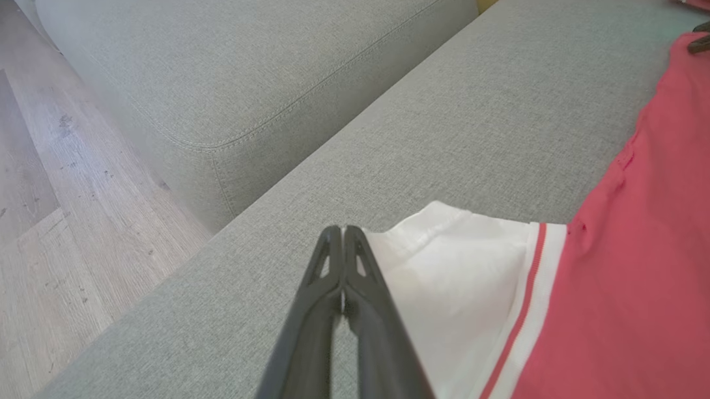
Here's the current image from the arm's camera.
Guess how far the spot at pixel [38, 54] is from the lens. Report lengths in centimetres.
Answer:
approx. 133.6 centimetres
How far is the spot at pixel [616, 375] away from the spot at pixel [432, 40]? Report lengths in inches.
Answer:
approx. 18.6 inches
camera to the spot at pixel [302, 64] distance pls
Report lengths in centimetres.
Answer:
approx. 39.7 centimetres
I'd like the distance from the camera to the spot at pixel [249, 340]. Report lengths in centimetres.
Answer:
approx. 18.3 centimetres
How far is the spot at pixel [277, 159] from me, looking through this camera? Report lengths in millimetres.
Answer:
approx. 376 millimetres
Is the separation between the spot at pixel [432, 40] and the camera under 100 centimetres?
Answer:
yep
